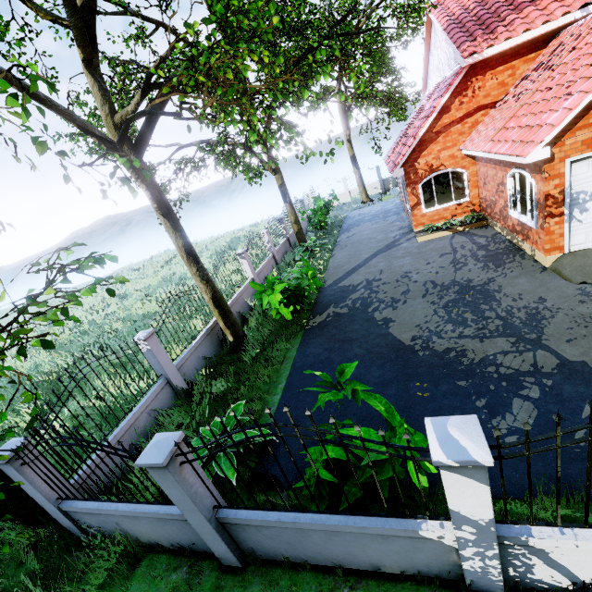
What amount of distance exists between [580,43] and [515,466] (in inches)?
449

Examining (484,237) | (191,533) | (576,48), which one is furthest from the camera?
(484,237)

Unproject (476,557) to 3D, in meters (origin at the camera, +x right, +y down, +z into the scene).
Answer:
(1.78, 2.58, 2.92)

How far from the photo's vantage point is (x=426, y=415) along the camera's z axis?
18.6 ft

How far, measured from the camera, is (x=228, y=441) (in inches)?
235

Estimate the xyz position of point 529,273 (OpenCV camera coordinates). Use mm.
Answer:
(6849, -665, 8680)

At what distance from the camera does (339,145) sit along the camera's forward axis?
679 cm

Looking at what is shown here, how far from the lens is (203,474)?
13.1 ft

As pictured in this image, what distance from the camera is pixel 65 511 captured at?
17.2 feet

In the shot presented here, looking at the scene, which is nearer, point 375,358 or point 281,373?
point 375,358

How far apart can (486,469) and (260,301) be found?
7.86 metres

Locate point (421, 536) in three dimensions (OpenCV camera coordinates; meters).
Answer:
(1.33, 2.55, 3.14)

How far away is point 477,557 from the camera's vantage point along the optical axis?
9.57ft

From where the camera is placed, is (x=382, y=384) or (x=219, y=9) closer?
(x=219, y=9)

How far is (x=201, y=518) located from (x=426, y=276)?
32.0 ft

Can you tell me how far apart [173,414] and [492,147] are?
12.5 m

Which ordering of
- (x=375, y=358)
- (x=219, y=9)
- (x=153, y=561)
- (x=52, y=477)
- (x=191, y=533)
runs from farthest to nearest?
(x=375, y=358) → (x=52, y=477) → (x=153, y=561) → (x=191, y=533) → (x=219, y=9)

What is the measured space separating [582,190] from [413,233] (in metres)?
7.76

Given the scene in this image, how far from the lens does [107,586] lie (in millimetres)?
4688

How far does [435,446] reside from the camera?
2461 mm

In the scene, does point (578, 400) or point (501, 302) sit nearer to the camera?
point (578, 400)

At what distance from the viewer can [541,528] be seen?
280 cm

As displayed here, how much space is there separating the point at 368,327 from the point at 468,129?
997 cm
